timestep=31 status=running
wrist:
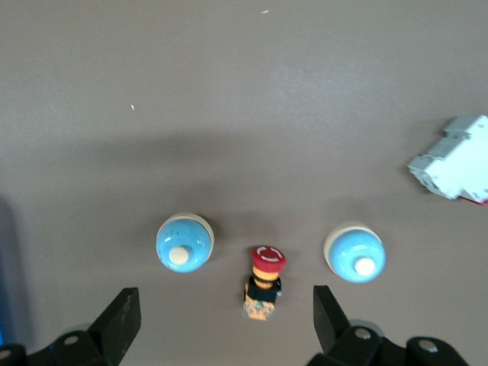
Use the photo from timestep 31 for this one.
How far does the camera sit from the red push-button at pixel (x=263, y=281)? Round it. 13 inches.
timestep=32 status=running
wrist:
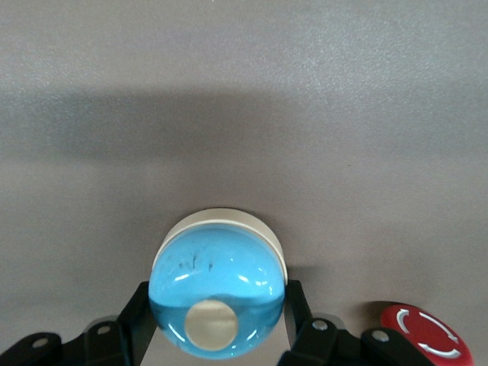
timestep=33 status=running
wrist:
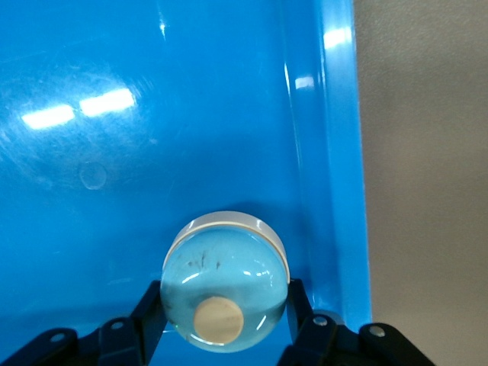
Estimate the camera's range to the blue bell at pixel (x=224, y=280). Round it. 5 inches.
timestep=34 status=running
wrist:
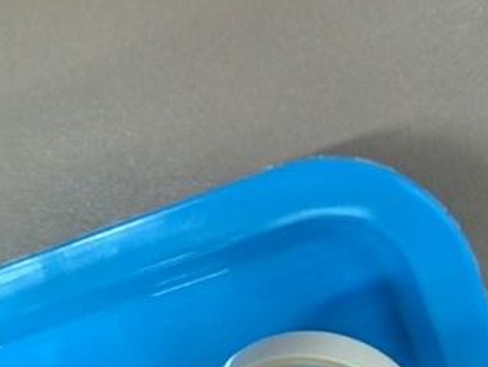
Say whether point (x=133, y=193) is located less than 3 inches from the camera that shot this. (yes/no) No.
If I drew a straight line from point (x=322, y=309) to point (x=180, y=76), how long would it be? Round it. 3 inches.
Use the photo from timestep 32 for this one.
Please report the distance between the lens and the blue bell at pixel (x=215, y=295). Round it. 5 inches.
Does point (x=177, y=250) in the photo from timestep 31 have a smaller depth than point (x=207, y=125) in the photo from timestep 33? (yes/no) No.
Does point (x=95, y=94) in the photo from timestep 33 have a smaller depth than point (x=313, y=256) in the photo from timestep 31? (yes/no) Yes.
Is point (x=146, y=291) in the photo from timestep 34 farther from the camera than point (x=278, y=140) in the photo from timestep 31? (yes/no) No.
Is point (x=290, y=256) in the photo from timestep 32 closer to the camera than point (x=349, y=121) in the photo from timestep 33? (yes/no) No.
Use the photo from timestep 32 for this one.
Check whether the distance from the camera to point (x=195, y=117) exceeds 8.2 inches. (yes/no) No.
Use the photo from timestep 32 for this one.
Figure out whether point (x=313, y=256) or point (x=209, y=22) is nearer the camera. Point (x=209, y=22).
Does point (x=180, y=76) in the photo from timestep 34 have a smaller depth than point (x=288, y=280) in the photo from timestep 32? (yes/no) No.
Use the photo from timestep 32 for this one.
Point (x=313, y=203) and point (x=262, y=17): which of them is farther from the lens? Point (x=313, y=203).
